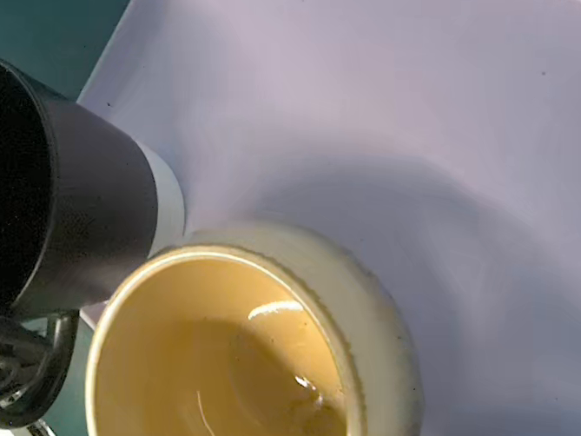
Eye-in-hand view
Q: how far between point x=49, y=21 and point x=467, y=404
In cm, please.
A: Just about 27.0 cm.
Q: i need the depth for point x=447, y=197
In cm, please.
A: Maybe 23.6 cm.
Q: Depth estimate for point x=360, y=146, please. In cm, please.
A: Around 24.8 cm.
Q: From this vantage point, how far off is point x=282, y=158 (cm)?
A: Approximately 25.7 cm.
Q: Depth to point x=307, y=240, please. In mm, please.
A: 184 mm.
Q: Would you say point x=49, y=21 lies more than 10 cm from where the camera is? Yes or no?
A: Yes.
